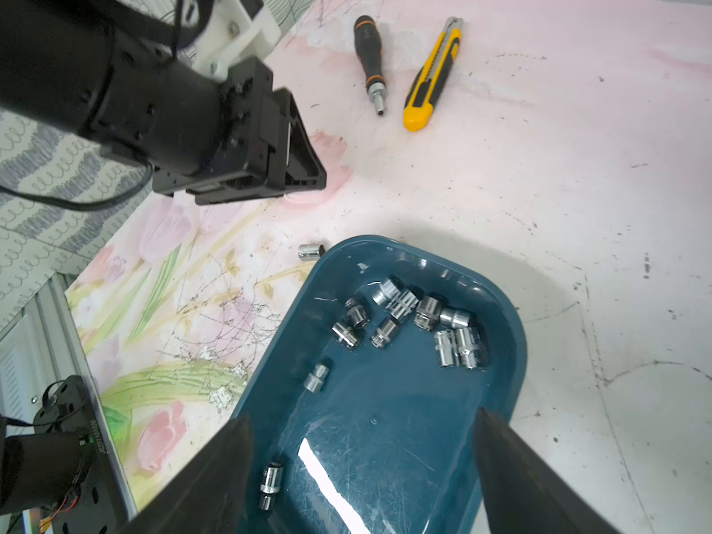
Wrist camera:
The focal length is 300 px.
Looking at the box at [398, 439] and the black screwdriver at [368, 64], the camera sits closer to the box.
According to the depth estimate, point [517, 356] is 18 centimeters from the camera.
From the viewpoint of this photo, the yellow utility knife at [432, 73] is 35 centimeters away.
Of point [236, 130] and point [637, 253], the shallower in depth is point [236, 130].
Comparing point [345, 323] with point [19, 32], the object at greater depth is point [345, 323].
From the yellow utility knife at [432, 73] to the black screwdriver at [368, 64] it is 9 centimeters.
